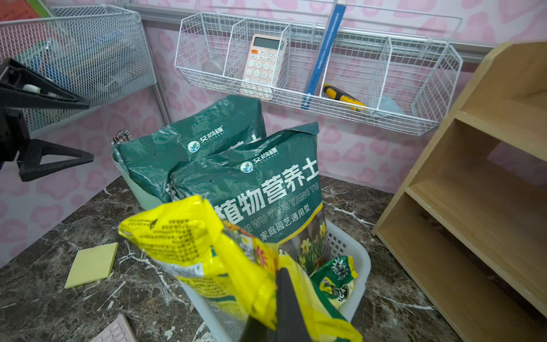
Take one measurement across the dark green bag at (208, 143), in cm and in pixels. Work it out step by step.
Actual size ~ 21.9 cm
Opposite edges: (131, 178), (263, 120)
Apparent size = sqrt((263 - 131)**2 + (178 - 120)**2) = 144 px
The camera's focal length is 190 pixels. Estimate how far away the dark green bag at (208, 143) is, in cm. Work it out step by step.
Distance from the camera = focal length * actual size / apparent size = 190 * 21.9 / 144 = 28.9 cm
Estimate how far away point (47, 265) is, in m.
0.42
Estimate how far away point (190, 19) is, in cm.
50.7
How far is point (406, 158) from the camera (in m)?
0.58
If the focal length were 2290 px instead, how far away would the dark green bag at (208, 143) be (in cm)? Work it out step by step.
Distance from the camera = focal length * actual size / apparent size = 2290 * 21.9 / 144 = 348.3 cm
